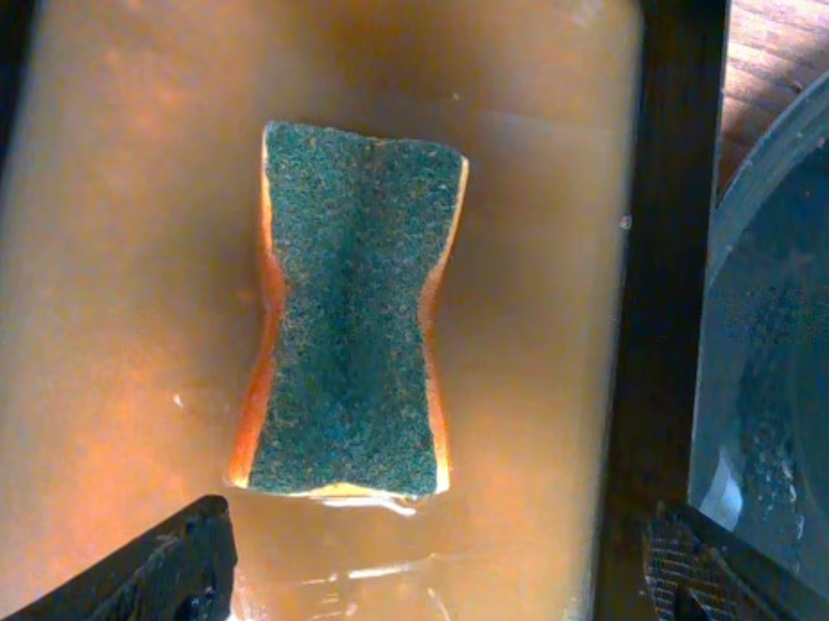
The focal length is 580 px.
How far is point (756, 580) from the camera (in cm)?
6.8
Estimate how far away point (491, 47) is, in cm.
17.8
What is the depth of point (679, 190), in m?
0.161
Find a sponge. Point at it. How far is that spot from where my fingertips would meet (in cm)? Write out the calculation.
Where the fingertips would meet: at (435, 529), depth ≈ 9.5 cm
Sponge: at (342, 417), depth ≈ 13.6 cm
Forward = object depth − fingertip depth = 13.6 − 9.5 = 4.1 cm
Right of the fingertips ≈ -2.2 cm
Down from the fingertips ≈ -1.2 cm
Straight-line distance = √(forward² + right² + down²) = √(4.1² + (-2.2)² + (-1.2)²) = 4.8 cm
